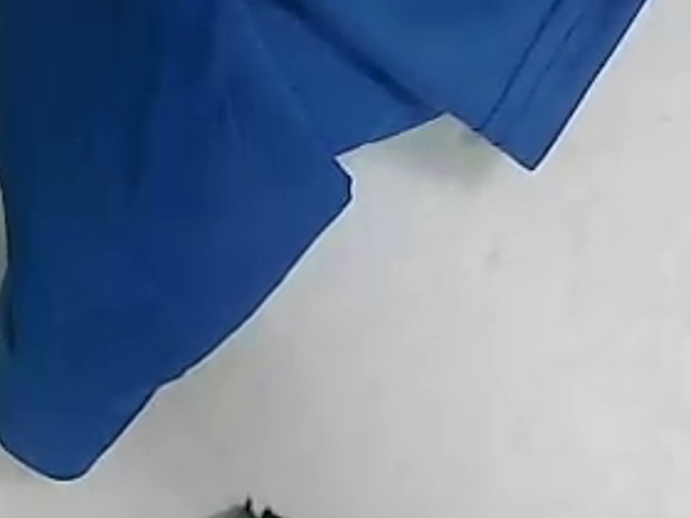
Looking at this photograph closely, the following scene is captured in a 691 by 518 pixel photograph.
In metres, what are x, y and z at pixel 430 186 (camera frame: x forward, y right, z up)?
(0.292, 0.022, 0.019)

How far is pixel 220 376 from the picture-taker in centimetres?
29.8

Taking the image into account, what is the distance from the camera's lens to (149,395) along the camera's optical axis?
28.2 centimetres

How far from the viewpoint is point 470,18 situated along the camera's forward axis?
265mm

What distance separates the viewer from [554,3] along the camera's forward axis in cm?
26.9

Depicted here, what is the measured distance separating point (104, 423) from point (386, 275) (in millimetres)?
82

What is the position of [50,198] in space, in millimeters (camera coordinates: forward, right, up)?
(257, -68, 14)

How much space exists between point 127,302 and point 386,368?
72 millimetres

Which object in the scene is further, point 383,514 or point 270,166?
point 383,514

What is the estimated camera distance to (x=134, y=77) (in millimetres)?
255

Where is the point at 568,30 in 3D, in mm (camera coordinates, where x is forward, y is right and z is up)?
(270, 53, 54)

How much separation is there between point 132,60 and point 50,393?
81 millimetres

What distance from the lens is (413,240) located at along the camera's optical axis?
0.956 ft

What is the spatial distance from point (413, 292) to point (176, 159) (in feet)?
0.244

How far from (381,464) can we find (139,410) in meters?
0.064

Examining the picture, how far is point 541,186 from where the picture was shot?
28.7cm

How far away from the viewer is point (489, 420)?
0.933 feet

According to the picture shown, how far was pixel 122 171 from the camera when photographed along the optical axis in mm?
254

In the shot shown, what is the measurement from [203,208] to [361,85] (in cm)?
4.8
